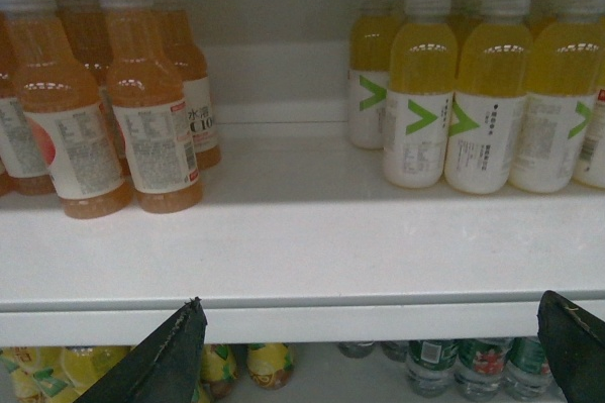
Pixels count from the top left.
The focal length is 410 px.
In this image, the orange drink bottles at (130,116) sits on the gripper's left.
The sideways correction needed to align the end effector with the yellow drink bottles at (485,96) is 13.2 cm right.
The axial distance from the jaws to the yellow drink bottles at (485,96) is 30.2 cm.
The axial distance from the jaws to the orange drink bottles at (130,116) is 27.3 cm.
